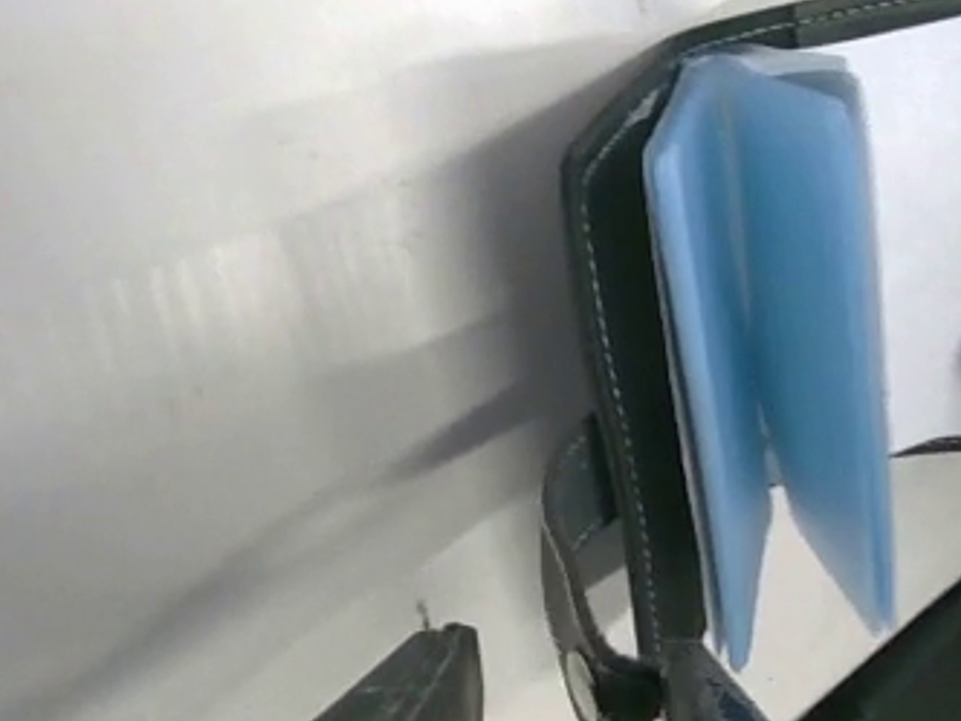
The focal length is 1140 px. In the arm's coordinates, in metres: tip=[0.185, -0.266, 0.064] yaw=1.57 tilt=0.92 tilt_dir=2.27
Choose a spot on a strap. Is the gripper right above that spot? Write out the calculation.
Strap: at (562, 557)
Where the gripper would land: (336, 540)
Gap right in the image ≈ 0.029 m
Gap up in the image ≈ -0.004 m
Image right, in the arm's axes = (cos(yaw), sin(yaw)) = (cos(1.57), sin(1.57)) = (0.001, 1.000)
Image up, in the arm's axes = (-sin(yaw), cos(yaw)) = (-1.000, 0.001)
Move = gap right × image right + gap up × image up = 0.029 × (0.001, 1.000) + (-0.004) × (-1.000, 0.001) = (0.004, 0.029) m
New position = tip + move = (0.185, -0.266) + (0.004, 0.029) = (0.189, -0.237) m
Distance to move = √(0.004² + 0.029²) = 0.029 m
Lined up (within 0.02 m)? 0.029 ≥ 0.02, so no
